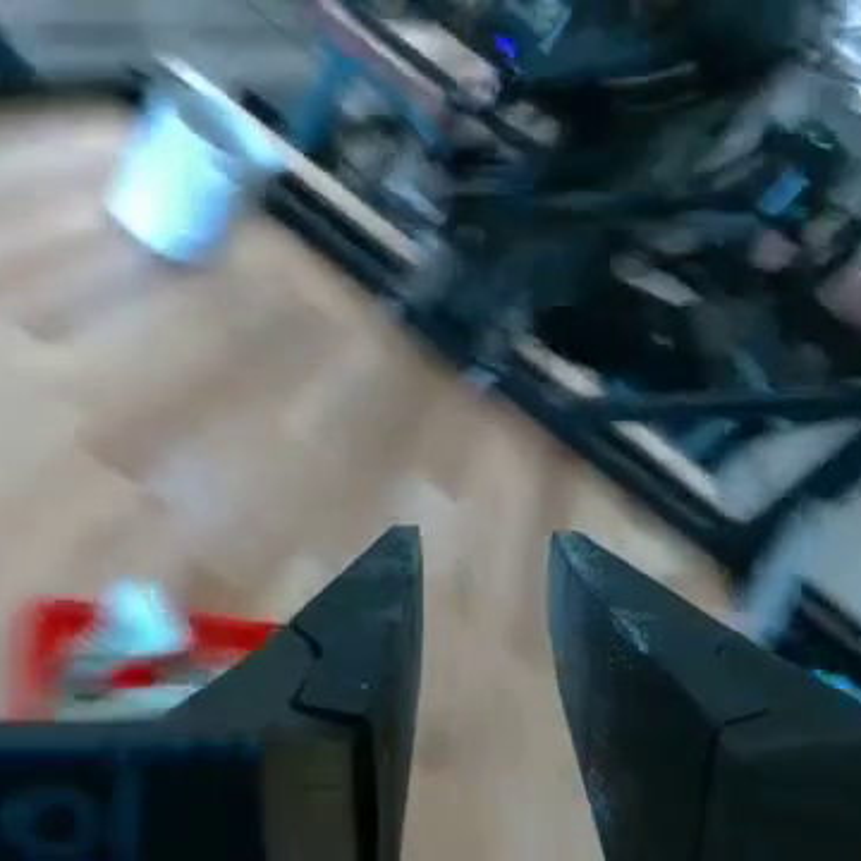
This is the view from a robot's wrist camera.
the red basket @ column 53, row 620 lateral offset from the gripper axis - left: 14 centimetres
Up or down in image to aim the gripper at the red basket - down
fingertips to the red basket along approach axis - 13 centimetres
